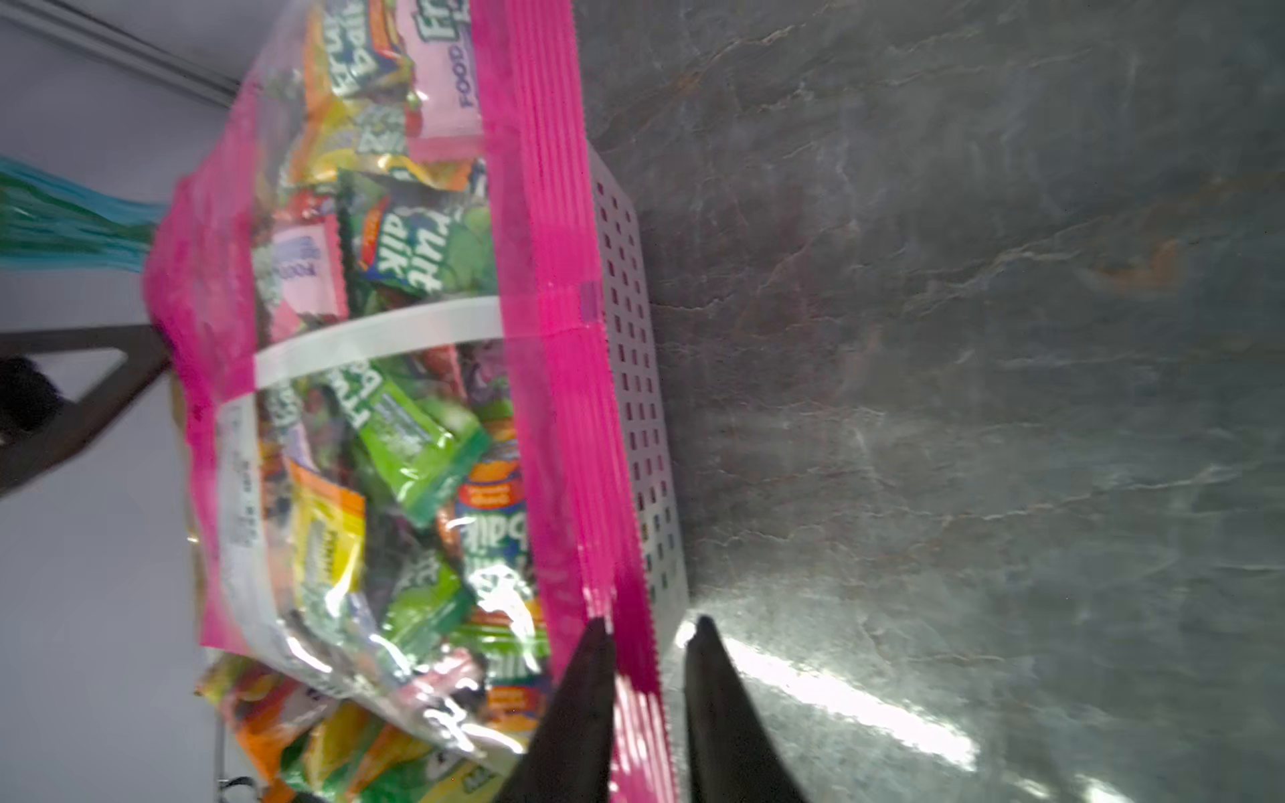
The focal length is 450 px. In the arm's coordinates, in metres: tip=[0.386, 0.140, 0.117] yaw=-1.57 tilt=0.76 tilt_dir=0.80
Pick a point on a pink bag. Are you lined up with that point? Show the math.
Pink bag: at (372, 286)
Going straight down, the gripper lands at: (646, 649)
Gap right in the image: about -0.073 m
Gap up in the image: about 0.077 m
Image right, in the arm's axes = (cos(yaw), sin(yaw)) = (cos(-1.57), sin(-1.57)) = (0.001, -1.000)
Image up, in the arm's axes = (-sin(yaw), cos(yaw)) = (1.000, 0.001)
Move = gap right * image right + gap up * image up = -0.073 * (0.001, -1.000) + 0.077 * (1.000, 0.001) = (0.077, 0.073) m
Target = tip + move = (0.386, 0.140) + (0.077, 0.073) = (0.463, 0.213) m
Length of the move = sqrt(0.077^2 + 0.073^2) = 0.106 m
Lined up (within 0.02 m)? 0.106 >= 0.02, so no
